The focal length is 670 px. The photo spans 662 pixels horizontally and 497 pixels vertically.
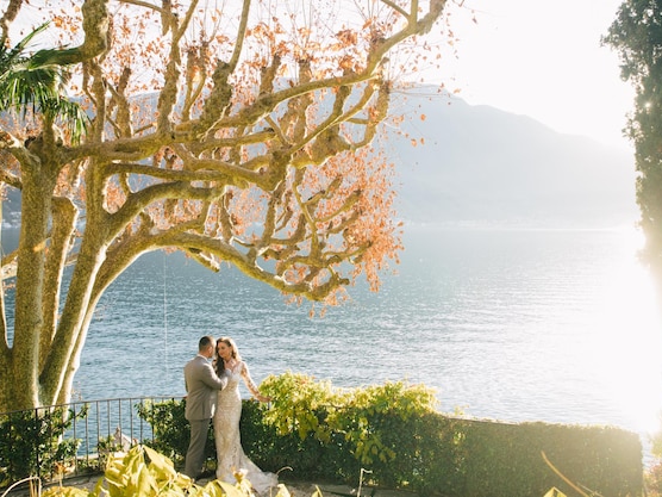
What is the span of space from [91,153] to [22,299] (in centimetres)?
295

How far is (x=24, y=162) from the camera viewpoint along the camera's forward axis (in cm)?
1167

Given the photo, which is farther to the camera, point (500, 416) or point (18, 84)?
point (500, 416)

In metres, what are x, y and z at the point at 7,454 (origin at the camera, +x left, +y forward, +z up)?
(5.21, 10.71, -3.32)

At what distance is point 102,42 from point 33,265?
424cm

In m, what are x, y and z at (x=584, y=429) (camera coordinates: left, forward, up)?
(-3.96, 10.44, -2.83)

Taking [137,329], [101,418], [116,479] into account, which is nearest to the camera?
[116,479]

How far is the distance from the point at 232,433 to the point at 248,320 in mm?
68472

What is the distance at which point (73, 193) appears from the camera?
49.3ft

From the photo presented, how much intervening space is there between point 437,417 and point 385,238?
17.1 ft

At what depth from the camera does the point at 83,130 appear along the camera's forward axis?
1217 cm

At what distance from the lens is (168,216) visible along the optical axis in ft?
53.2

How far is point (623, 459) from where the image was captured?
1024 cm

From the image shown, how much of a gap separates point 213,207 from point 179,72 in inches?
311

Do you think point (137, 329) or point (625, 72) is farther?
point (137, 329)

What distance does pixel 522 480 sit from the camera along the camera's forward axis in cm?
1057

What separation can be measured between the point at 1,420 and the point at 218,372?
140 inches

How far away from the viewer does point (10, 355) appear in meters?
12.3

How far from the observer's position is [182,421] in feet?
38.9

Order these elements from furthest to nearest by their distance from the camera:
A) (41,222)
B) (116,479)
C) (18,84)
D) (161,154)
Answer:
(161,154) > (41,222) > (18,84) > (116,479)

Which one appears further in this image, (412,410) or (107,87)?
(107,87)

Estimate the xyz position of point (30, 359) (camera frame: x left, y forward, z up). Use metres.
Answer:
(5.48, 12.10, -2.02)

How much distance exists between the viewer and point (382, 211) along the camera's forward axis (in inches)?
613
